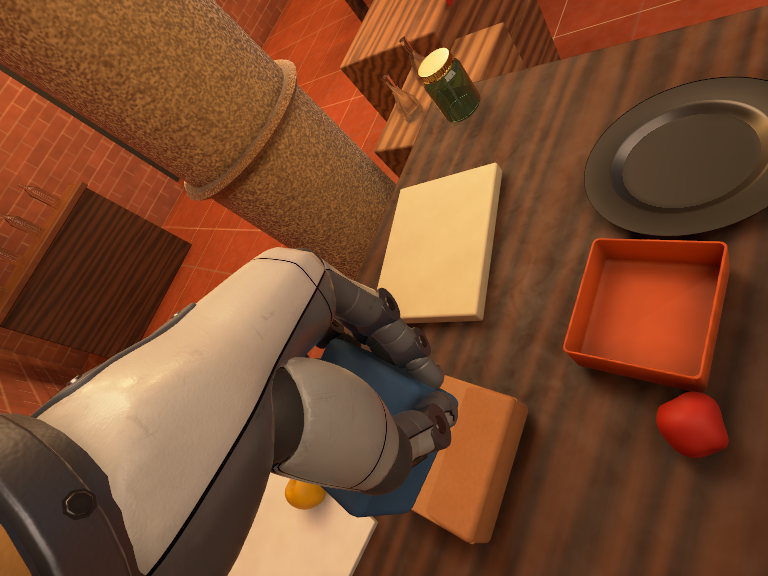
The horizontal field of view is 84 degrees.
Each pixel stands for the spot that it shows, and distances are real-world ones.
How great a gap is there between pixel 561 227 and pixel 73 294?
3.525 metres

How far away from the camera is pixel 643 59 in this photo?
70.5cm

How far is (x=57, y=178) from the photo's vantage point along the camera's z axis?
3.726 m

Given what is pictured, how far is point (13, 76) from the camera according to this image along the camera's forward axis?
367.2 centimetres

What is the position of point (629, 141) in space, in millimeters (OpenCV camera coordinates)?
(372, -222, 643)

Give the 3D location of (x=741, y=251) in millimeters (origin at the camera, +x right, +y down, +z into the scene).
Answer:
(425, -43, 505)

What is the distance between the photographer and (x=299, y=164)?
1.209 meters

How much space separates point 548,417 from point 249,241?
109.88 inches

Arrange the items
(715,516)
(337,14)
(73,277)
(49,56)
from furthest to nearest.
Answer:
(337,14), (73,277), (49,56), (715,516)

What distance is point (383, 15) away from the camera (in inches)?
60.89

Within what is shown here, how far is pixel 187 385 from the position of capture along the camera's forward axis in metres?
0.077

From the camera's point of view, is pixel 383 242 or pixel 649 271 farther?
pixel 383 242

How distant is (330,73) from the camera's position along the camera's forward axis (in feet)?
11.253

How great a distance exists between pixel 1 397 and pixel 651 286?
10.722 ft

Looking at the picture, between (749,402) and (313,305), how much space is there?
527 millimetres

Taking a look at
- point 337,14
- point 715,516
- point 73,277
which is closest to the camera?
point 715,516

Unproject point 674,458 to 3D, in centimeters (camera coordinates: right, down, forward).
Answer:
(31.5, 18.5, 46.1)

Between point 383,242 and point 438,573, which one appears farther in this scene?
point 383,242

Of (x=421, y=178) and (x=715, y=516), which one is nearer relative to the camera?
(x=715, y=516)

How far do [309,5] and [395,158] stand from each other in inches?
165.04

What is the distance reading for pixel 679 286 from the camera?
0.525 m

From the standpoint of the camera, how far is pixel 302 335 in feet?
0.369

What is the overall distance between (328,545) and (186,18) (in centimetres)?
110.6
